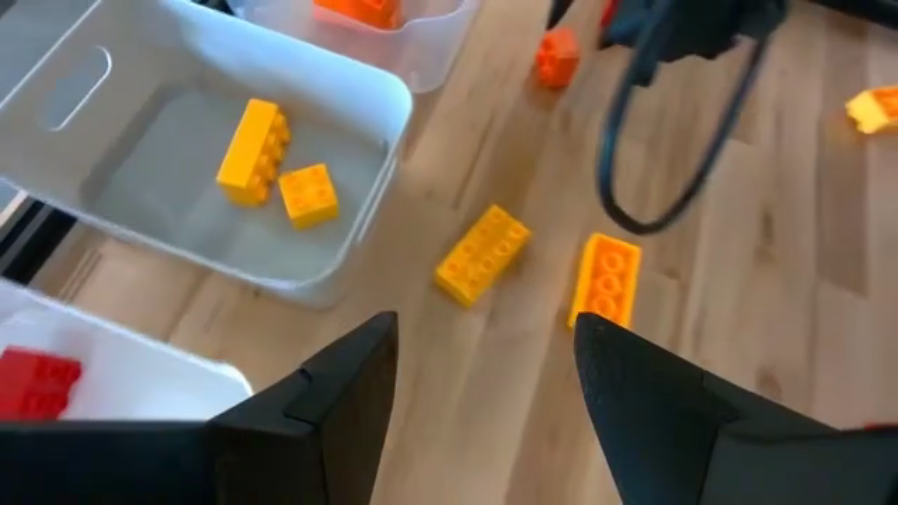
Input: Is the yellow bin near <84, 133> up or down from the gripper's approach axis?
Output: up
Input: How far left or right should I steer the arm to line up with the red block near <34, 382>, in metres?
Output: 0.225 metres left
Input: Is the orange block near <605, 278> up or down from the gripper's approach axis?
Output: down
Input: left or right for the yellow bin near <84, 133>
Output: left
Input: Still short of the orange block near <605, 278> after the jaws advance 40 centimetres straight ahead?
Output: no
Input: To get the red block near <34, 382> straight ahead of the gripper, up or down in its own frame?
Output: down
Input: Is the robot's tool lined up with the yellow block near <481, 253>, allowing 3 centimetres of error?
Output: no
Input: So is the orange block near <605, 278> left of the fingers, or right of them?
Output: right
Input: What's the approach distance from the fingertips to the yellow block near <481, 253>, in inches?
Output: about 7.1 inches
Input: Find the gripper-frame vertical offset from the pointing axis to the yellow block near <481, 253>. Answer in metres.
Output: 0.043 metres down
